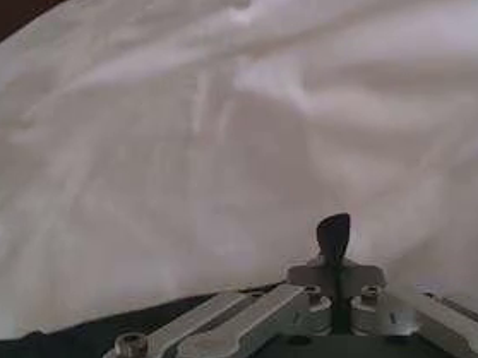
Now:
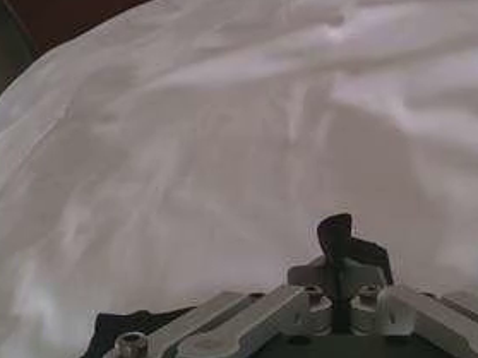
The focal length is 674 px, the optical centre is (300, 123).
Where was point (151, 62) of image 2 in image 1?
[70, 61]
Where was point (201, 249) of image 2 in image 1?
[104, 258]
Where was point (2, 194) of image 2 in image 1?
out of view
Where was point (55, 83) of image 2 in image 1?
out of view
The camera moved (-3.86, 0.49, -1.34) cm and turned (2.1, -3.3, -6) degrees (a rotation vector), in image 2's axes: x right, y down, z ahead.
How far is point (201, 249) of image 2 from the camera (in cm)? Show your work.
Same point in image 1: (104, 258)
Lens distortion: small
With the camera's turn undone = (104, 258) rotated by (-2.1, 3.3, 6) degrees = (130, 262)
Shift in x = 130 - 201 = -71 px
Pixels from centre = 130 - 300 = -170 px
Depth = (focal length · move right - pixels from centre · move ahead) / shift = (674 · (-3.86) - (-170) · (-1.34)) / (-71) = (-2601.64 - 227.8) / (-71) = -2829.44 / (-71) = 39.9 cm
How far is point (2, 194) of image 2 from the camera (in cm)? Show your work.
Same point in image 1: out of view, so can't triangulate
Depth by eye ≈ 65.9 cm
